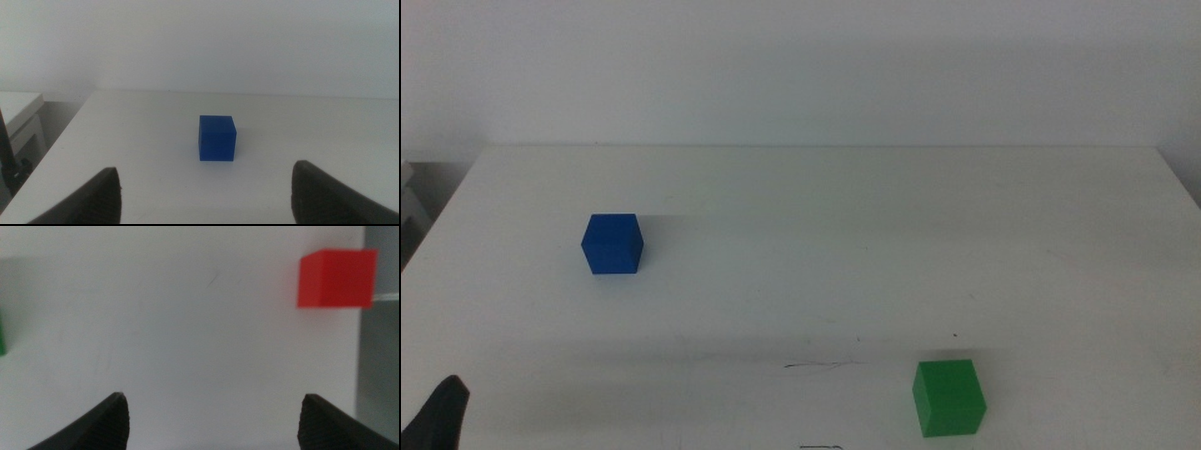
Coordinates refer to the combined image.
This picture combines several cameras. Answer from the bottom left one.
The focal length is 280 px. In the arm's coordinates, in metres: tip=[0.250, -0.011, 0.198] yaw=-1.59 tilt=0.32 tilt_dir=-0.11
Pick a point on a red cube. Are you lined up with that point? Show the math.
Red cube: at (337, 278)
Where the gripper would land: (200, 359)
Error right in the image ≈ 0.118 m
Error up in the image ≈ 0.080 m
Image right, in the arm's axes = (cos(yaw), sin(yaw)) = (cos(-1.59), sin(-1.59)) = (-0.019, -1.000)
Image up, in the arm's axes = (-sin(yaw), cos(yaw)) = (1.000, -0.019)
Move = error right × image right + error up × image up = 0.118 × (-0.019, -1.000) + 0.080 × (1.000, -0.019) = (0.078, -0.120) m
New position = tip + move = (0.250, -0.011) + (0.078, -0.120) = (0.328, -0.131) m
Length of the move = √(0.078² + (-0.120)²) = 0.143 m
Lined up (within 0.02 m)? 0.143 ≥ 0.02, so no
